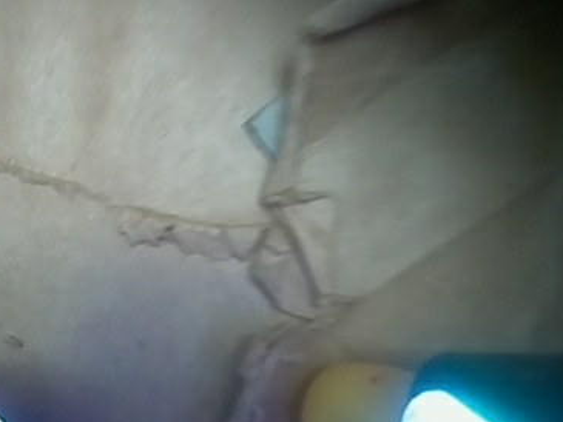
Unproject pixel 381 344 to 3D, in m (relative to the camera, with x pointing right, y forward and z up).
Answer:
(0.018, 0.096, -0.024)

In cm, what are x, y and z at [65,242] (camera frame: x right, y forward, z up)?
(-3.8, 8.5, -0.6)

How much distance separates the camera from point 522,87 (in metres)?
0.101

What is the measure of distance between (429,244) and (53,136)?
0.233 ft

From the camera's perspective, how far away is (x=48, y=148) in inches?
3.36

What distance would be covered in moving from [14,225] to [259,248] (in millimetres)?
44

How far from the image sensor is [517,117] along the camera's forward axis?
0.332 ft

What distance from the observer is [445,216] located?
0.099 metres

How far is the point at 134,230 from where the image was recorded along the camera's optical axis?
0.286 feet

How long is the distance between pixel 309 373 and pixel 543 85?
0.068 m

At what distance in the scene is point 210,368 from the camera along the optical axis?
0.089 m

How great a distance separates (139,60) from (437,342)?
0.245 ft

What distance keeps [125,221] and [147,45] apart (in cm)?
3.2

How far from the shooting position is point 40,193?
0.085 meters

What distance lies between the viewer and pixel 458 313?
9.9cm

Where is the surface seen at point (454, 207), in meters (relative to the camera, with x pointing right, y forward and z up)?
(0.031, 0.099, 0.001)

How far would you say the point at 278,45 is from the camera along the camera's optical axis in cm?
9.6
